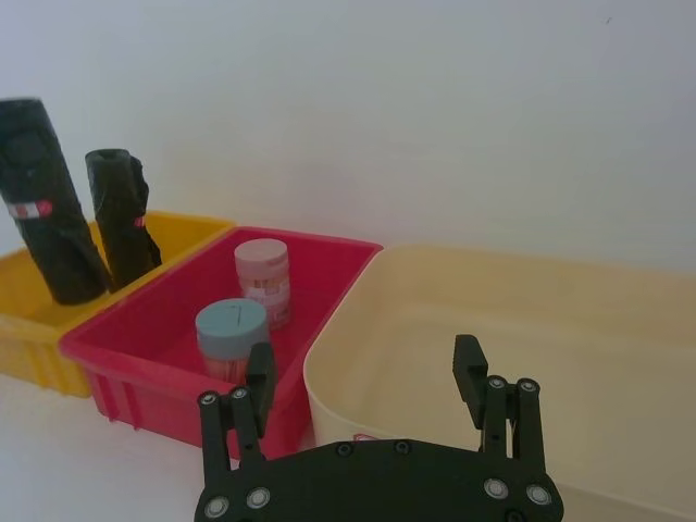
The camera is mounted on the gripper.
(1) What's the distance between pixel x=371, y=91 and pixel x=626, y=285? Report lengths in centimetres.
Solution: The distance is about 31.4 centimetres.
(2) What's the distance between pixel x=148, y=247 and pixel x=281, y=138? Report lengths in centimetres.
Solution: The distance is about 19.6 centimetres.
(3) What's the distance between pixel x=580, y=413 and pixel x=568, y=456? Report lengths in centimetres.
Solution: The distance is about 4.6 centimetres.
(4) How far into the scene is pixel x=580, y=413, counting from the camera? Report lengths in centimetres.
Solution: Its depth is about 33.1 centimetres.
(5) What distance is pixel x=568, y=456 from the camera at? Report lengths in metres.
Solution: I'd estimate 0.298 metres.
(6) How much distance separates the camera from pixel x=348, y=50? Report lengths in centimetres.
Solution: Close to 43.9 centimetres.
